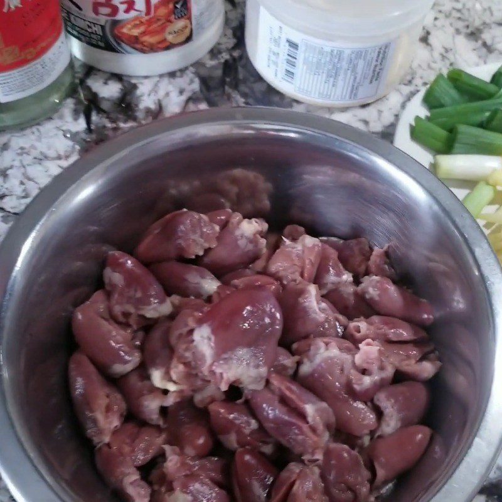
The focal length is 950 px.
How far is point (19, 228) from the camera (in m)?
0.39
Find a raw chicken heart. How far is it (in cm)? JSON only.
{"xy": [177, 237], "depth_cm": 42.6}
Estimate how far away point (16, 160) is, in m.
0.47
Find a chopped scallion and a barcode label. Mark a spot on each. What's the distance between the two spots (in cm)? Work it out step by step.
Chopped scallion: at (442, 93), depth ≈ 50.0 cm
Barcode label: at (319, 63), depth ≈ 45.8 cm
Gap in the image plane ≈ 6.8 cm
Depth gap = 50.0 - 45.8 = 4.2 cm
Distance = √(gap in the image plane² + depth gap²) = √(6.8² + 4.2²) = 8.0 cm
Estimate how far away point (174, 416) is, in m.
0.40
